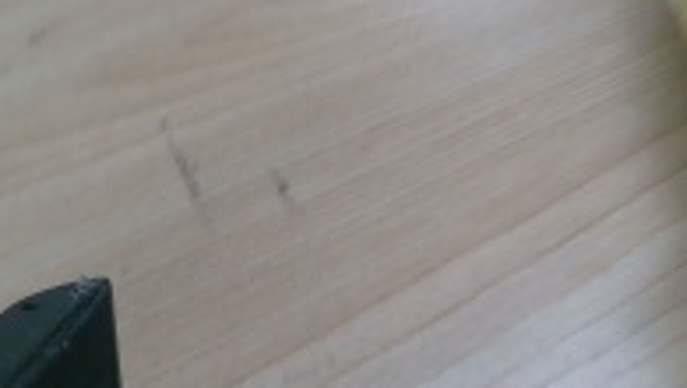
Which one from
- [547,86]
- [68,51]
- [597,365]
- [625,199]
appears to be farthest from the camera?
[68,51]

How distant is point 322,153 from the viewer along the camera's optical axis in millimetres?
205

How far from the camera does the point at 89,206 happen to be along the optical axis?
204 millimetres

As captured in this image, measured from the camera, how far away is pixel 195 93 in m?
0.22

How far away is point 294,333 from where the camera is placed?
17.6 cm

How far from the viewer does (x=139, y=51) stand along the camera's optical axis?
234mm

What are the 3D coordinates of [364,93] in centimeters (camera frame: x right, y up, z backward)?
(0.6, 2.7, -21.5)

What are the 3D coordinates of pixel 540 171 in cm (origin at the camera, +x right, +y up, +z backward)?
(5.0, 0.5, -19.4)

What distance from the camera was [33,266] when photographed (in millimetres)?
195

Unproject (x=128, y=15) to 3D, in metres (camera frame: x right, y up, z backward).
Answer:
(-0.066, 0.054, -0.243)

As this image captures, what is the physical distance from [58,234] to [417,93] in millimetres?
103

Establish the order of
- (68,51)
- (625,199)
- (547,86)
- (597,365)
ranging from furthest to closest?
1. (68,51)
2. (547,86)
3. (625,199)
4. (597,365)

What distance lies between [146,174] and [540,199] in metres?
0.10

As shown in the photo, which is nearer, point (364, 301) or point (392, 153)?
point (364, 301)

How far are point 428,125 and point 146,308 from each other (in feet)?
0.28

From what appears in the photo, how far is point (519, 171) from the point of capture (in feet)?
0.64

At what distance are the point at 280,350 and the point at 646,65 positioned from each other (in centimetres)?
12.5

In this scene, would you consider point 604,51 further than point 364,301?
Yes

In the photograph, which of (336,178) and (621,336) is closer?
(621,336)

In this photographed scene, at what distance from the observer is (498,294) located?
0.577 feet

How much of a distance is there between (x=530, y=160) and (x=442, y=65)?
0.131 feet

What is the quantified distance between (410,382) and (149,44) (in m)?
0.13

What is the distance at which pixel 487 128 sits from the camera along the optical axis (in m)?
0.20
